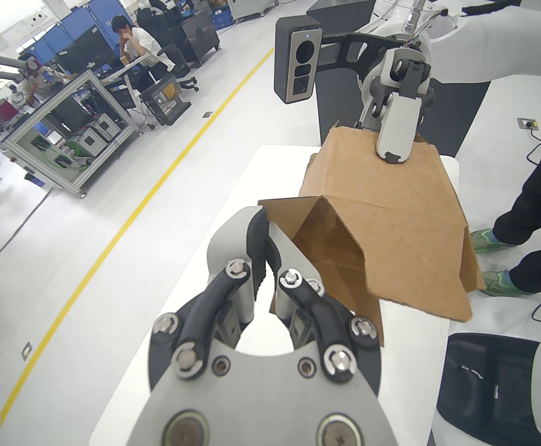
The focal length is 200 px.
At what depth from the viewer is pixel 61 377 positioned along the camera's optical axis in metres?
1.266

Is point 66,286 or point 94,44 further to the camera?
point 94,44

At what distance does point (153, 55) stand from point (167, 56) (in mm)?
239

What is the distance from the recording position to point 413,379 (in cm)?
31.3

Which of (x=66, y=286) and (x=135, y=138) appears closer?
(x=66, y=286)

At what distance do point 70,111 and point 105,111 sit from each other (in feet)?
1.616

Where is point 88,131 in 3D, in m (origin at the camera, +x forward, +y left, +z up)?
(2.231, 2.057, 1.103)

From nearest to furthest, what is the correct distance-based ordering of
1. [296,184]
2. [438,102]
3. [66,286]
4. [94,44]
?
[296,184] < [438,102] < [66,286] < [94,44]

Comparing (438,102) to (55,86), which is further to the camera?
(55,86)

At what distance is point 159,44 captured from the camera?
105.79 inches

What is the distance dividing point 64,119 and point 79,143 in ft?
2.014

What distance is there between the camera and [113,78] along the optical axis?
213.2 cm

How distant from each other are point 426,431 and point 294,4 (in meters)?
6.561

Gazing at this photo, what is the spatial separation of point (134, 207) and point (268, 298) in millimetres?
1991

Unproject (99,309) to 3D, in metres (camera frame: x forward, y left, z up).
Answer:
(1.456, 1.244, -0.639)

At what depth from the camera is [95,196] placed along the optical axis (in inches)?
89.91

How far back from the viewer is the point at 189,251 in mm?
1481

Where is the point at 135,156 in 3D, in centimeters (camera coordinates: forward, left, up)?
(247.0, 160.7, 85.8)

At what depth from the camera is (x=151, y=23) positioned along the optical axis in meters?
2.504

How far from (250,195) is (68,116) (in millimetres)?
3359

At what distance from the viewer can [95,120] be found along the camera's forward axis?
90.31 inches

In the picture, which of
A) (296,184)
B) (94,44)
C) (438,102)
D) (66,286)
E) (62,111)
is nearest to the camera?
(296,184)

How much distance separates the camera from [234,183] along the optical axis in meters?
1.701
